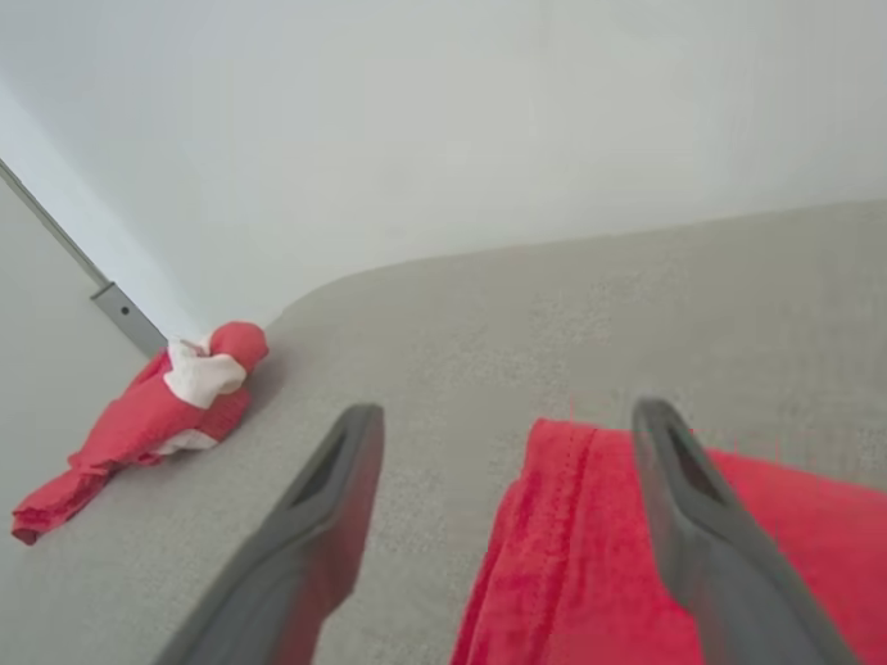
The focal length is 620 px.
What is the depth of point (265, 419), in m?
0.407
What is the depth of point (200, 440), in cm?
40.2
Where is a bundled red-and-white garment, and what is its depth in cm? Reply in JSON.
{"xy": [177, 410], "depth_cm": 38.0}
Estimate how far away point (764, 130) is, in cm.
45.5
